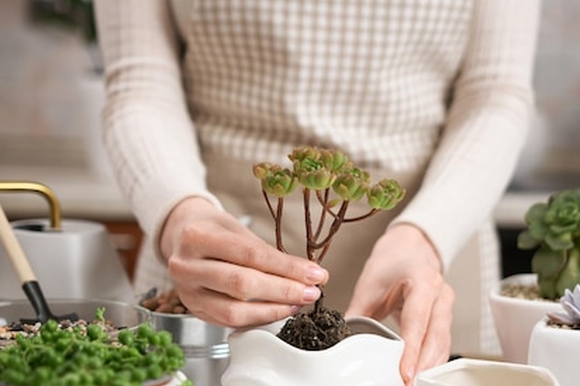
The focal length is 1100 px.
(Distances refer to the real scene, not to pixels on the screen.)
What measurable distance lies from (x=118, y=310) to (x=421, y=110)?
0.64 meters

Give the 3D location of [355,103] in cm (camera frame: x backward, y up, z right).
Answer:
(-145, 12, 9)

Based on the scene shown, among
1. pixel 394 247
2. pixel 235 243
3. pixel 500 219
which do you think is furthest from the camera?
pixel 500 219

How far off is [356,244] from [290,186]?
23.1 inches

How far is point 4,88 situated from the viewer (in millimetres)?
2989

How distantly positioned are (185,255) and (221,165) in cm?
48

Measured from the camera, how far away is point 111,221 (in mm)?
2362

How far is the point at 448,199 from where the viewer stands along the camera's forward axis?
1.24 meters

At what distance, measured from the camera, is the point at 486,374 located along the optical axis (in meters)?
0.85

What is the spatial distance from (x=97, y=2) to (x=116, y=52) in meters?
0.07

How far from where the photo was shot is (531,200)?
231 centimetres

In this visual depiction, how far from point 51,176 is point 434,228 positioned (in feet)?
4.99

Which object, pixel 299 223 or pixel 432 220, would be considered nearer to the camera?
pixel 432 220

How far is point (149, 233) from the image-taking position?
1.20 metres

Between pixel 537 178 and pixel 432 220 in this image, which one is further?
pixel 537 178

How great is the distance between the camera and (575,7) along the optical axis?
2876 mm

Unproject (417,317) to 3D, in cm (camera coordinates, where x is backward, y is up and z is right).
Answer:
(-97, -11, 11)

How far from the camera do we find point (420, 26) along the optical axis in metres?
1.45

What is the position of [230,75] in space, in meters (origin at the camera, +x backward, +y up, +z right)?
(-1.46, 0.15, -0.08)

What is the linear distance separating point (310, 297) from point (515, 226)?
1.49 m

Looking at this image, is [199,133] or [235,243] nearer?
[235,243]

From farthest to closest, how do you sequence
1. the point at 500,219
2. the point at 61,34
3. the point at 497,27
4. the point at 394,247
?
the point at 61,34
the point at 500,219
the point at 497,27
the point at 394,247

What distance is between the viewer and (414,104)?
147cm
